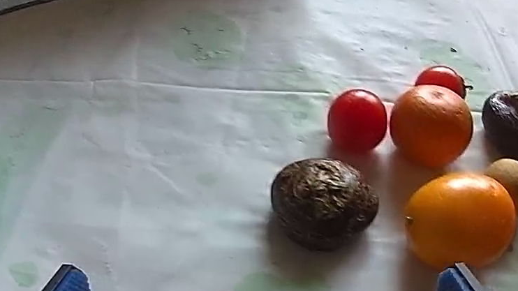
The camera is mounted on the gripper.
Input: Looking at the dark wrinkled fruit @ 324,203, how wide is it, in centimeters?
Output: 3.7 cm.
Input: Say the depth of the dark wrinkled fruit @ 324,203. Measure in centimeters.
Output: 15.3 cm.
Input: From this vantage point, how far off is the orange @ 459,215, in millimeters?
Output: 138 mm.
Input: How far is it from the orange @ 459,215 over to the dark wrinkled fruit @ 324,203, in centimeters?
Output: 4.9 cm.
